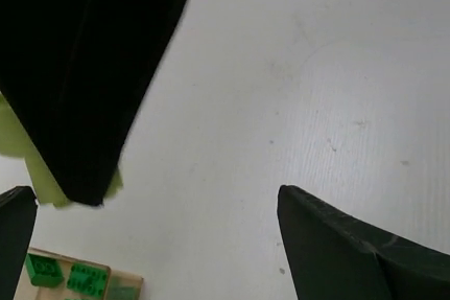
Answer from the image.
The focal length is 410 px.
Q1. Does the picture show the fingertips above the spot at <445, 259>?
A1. Yes.

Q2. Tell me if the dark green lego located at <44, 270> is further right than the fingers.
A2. No

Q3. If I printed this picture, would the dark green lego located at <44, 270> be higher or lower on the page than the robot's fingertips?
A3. In the picture, the dark green lego located at <44, 270> appears lower than the robot's fingertips.

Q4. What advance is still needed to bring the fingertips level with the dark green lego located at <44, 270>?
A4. That'd be 11.1 cm.

